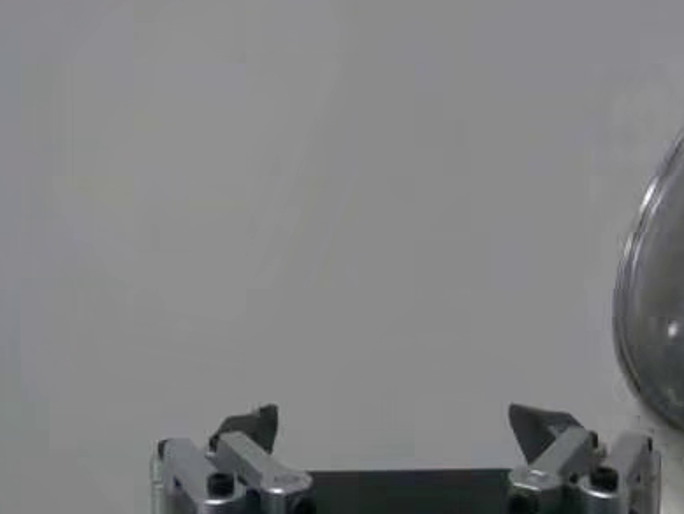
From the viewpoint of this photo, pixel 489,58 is 20.6 inches away.
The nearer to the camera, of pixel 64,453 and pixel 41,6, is pixel 41,6.
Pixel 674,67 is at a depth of 20.1 inches.
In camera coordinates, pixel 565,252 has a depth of 21.9 inches.
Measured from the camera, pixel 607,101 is 20.5 inches away.
